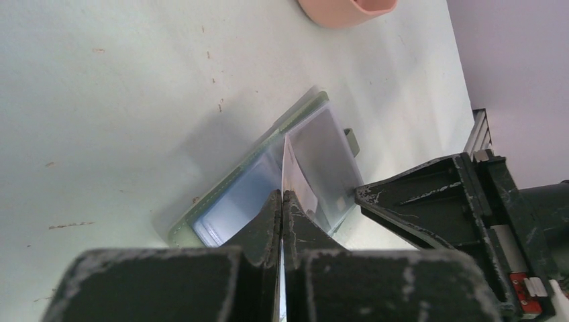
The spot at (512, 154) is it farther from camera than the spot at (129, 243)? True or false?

True

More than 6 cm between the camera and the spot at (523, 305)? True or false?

True

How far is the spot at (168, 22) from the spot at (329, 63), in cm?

13.8 cm

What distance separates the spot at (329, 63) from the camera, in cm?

24.8 cm

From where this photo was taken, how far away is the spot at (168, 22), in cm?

15.4 cm

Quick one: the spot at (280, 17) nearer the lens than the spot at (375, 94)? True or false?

True

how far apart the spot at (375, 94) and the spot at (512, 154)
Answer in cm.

50.6 cm

